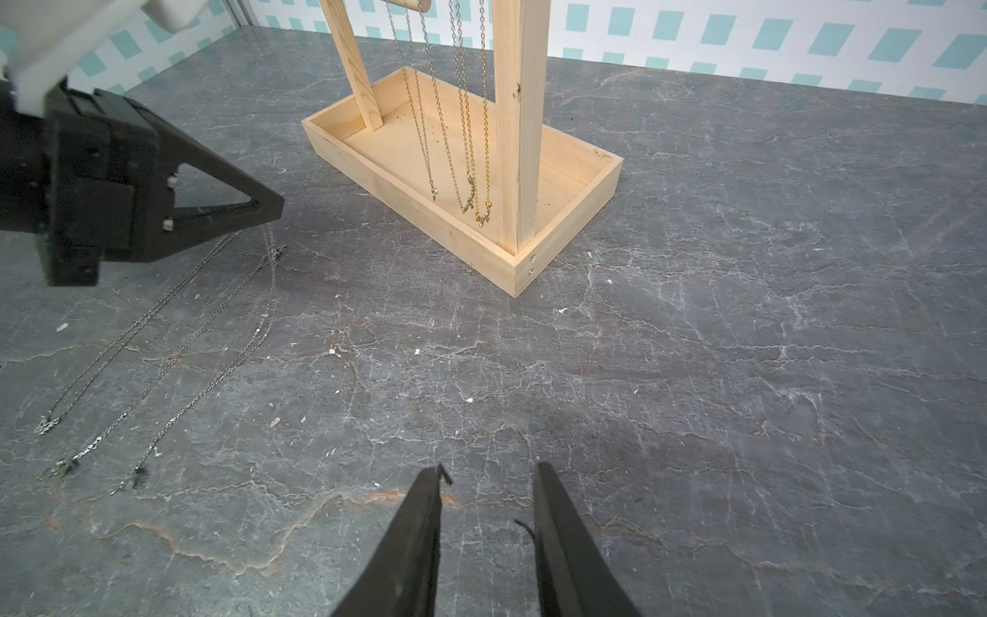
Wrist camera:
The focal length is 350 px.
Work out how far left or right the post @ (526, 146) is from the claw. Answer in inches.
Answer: Maybe 0.9 in to the right.
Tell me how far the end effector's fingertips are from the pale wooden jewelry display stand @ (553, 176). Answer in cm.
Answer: That's about 31.8 cm.
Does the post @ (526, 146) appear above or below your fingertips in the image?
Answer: The post @ (526, 146) appears above the fingertips in the image.
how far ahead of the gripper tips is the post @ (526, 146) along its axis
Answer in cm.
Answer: Approximately 15.6 cm.
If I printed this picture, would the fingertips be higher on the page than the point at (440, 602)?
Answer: Yes.
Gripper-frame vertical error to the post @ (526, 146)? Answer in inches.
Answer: The up/down move of the end effector in its own frame that lines it up with the post @ (526, 146) is 2.8 in up.
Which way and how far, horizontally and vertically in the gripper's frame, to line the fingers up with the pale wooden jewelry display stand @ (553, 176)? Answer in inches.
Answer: Move the gripper 2.6 in to the right and 1.3 in up.
